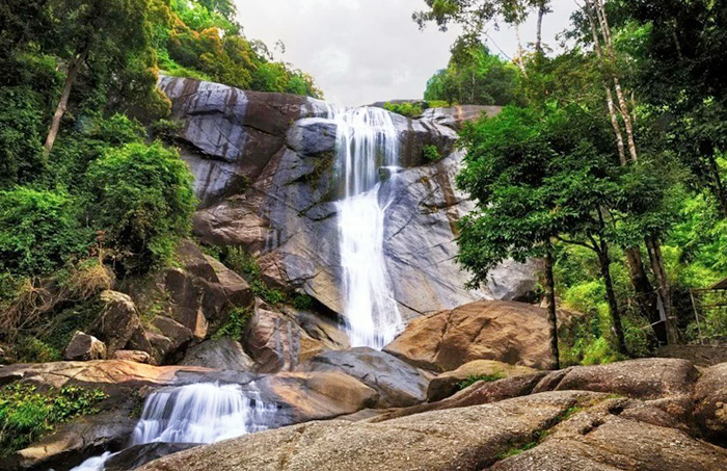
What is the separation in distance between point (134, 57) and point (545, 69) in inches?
648

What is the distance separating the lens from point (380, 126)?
27.4 meters

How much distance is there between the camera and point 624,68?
37.1 ft

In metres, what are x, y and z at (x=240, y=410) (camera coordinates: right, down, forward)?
(-2.91, 4.13, 10.14)

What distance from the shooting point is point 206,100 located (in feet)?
83.7

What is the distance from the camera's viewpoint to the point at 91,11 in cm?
1566

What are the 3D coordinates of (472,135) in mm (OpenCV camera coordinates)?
(3046, -2798, 12031)

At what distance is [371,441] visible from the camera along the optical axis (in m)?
4.56

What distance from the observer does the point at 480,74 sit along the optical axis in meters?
34.9

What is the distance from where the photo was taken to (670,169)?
10.0 meters

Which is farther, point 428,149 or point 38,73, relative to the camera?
point 428,149

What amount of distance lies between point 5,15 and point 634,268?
21878 mm

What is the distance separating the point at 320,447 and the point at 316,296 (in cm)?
1531

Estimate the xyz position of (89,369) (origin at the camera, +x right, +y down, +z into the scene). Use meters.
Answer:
(-6.22, 3.05, 9.75)

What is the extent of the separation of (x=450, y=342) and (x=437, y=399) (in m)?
4.52

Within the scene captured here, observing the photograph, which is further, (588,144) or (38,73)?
(38,73)

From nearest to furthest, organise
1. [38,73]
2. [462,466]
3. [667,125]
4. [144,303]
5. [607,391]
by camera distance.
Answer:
[462,466], [607,391], [667,125], [144,303], [38,73]

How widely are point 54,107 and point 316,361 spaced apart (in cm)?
1415

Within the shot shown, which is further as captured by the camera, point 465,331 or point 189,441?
point 465,331

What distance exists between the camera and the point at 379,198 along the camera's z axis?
24.8 metres

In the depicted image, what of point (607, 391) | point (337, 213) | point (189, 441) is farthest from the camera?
point (337, 213)

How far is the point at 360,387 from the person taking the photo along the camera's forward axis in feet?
37.5

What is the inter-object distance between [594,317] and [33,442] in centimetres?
1578
